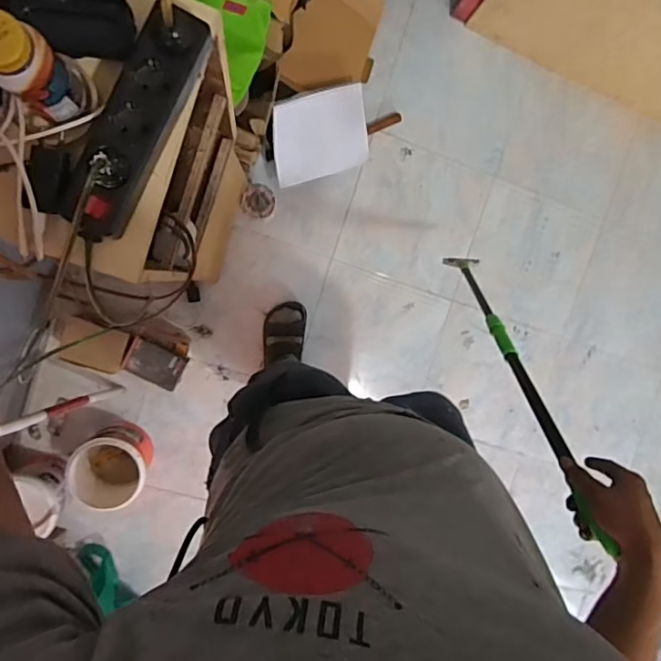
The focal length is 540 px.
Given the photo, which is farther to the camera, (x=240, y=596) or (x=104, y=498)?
(x=104, y=498)

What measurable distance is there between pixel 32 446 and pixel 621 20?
1.82 meters

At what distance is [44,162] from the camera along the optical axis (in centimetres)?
49.8

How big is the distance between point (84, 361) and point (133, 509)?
1.424 ft

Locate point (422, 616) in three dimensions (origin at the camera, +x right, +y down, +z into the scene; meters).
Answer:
(0.044, 0.136, 0.257)

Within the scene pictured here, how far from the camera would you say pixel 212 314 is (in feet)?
4.74

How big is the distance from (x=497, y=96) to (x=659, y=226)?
634 mm

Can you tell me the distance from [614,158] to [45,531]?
1.78m

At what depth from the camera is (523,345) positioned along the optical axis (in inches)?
62.54

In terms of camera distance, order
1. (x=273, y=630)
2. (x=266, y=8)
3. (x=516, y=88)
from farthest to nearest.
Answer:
(x=516, y=88) → (x=266, y=8) → (x=273, y=630)

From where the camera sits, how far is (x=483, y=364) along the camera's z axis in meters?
1.56

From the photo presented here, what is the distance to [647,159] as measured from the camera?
1573 mm

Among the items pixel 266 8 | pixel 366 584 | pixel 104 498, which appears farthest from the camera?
pixel 104 498

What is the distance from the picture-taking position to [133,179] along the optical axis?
515 millimetres

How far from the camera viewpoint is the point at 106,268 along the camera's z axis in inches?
21.03

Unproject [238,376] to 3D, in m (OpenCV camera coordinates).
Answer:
(-0.252, 0.126, 1.484)

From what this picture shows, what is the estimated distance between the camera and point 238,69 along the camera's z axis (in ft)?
3.36

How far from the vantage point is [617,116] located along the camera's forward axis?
1527 millimetres

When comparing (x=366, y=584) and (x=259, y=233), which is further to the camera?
(x=259, y=233)

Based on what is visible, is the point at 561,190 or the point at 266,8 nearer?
the point at 266,8

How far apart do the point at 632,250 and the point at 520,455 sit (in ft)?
2.28

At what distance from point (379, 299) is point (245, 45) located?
2.448ft

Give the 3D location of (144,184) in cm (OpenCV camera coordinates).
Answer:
(-18.3, -14.4, 53.0)
